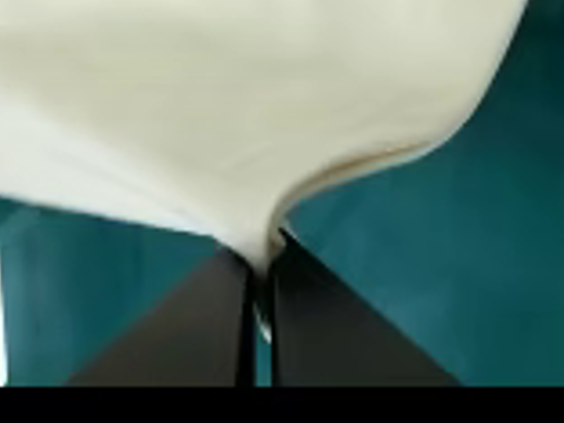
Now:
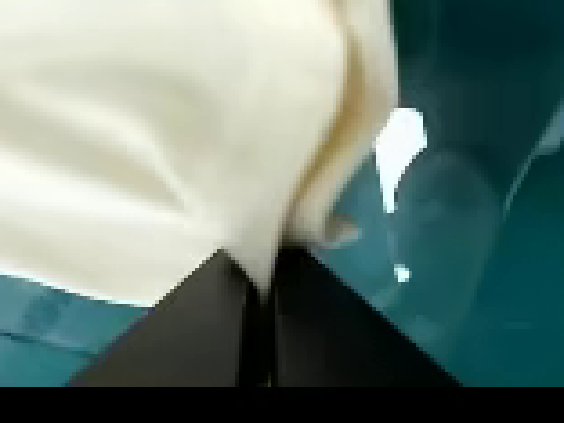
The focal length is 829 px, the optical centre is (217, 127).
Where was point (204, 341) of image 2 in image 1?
on the gripper
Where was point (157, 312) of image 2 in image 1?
on the gripper
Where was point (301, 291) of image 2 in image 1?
on the gripper
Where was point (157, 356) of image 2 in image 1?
on the gripper
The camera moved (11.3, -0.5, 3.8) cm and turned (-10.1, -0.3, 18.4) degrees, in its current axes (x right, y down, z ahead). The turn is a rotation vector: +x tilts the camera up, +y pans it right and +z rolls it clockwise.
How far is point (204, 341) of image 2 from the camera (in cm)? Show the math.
Match in image 1: it moves with the camera, so can't triangulate
Depth by eye ≈ 11.5 cm
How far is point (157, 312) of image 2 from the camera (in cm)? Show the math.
Match in image 1: it moves with the camera, so can't triangulate
Depth by eye ≈ 12.6 cm
